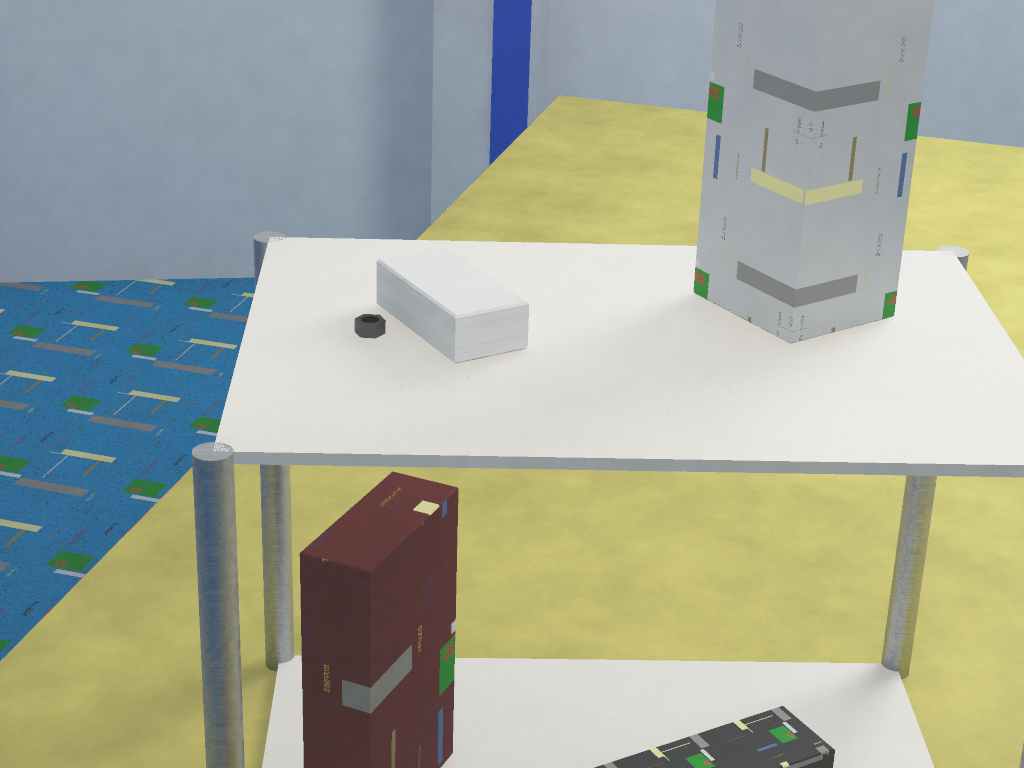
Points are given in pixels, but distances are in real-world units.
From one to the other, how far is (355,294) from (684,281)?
0.17m

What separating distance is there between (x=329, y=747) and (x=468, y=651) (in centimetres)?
20.6

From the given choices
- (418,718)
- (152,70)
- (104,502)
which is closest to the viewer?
(418,718)

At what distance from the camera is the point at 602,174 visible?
193.5 cm

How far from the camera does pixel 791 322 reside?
0.88 m

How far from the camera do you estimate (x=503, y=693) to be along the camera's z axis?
3.522 feet

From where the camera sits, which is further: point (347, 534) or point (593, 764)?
point (593, 764)

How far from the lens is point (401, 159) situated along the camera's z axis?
3353 millimetres

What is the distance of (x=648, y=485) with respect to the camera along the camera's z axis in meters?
1.32

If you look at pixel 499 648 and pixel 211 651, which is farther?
pixel 499 648

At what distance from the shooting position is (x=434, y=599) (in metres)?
0.95

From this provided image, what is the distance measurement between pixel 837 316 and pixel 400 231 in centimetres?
255.3

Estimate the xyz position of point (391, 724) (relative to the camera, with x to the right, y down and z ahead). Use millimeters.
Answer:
(-60, 169, 933)

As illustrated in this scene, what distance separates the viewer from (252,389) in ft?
2.69

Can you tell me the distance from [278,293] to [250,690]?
273 millimetres

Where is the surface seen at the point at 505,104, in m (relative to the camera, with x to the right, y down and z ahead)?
(-0.011, -0.458, 3.085)

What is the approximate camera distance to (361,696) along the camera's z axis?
90.5cm
